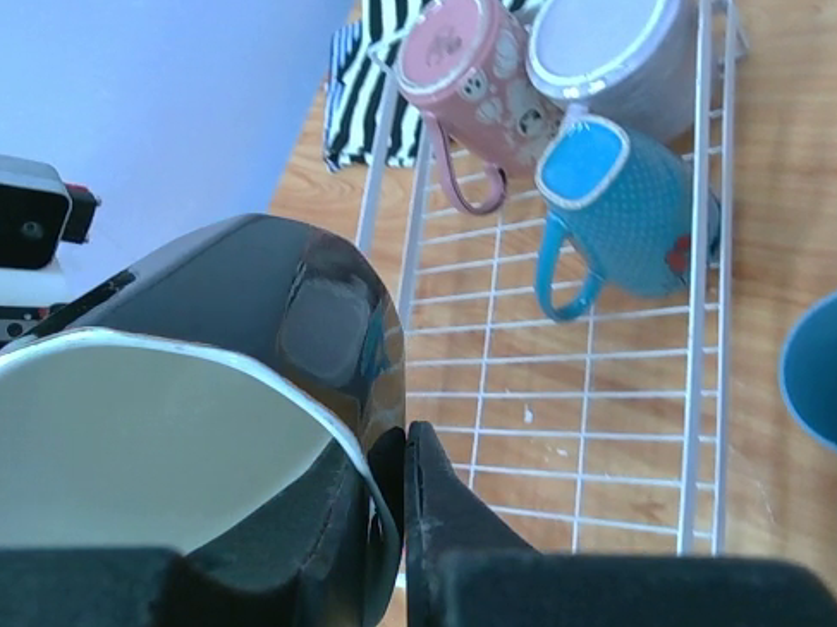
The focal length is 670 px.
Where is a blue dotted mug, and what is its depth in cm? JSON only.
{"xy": [616, 189], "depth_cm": 33.9}
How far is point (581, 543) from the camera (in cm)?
45.0
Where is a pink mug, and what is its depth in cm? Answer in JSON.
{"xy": [463, 57], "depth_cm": 42.0}
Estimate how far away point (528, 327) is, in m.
0.53
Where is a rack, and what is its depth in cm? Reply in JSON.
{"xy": [585, 426], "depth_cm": 47.2}
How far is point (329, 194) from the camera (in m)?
0.77
